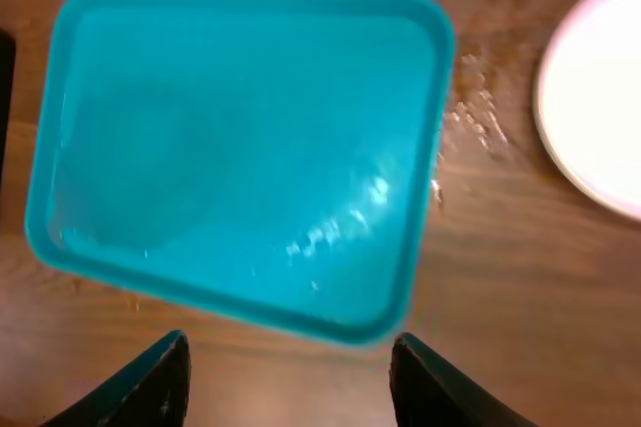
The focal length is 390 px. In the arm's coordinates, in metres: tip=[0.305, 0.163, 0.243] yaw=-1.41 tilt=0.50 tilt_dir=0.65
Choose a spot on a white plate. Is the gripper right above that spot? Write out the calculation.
White plate: at (613, 113)
Where the gripper would land: (361, 254)
Offset right in the picture ~ 0.182 m
Offset up in the picture ~ 0.109 m
Picture right, in the arm's axes = (cos(yaw), sin(yaw)) = (cos(-1.41), sin(-1.41)) = (0.160, -0.987)
Picture up, in the arm's axes = (-sin(yaw), cos(yaw)) = (0.987, 0.160)
Move = offset right * picture right + offset up * picture up = 0.182 * (0.160, -0.987) + 0.109 * (0.987, 0.160) = (0.137, -0.162) m
Target = tip + move = (0.305, 0.163) + (0.137, -0.162) = (0.442, 0.001) m
Length of the move = sqrt(0.137**2 + (-0.162)**2) = 0.212 m
Lined up (within 0.02 m)? 0.212 >= 0.02, so no
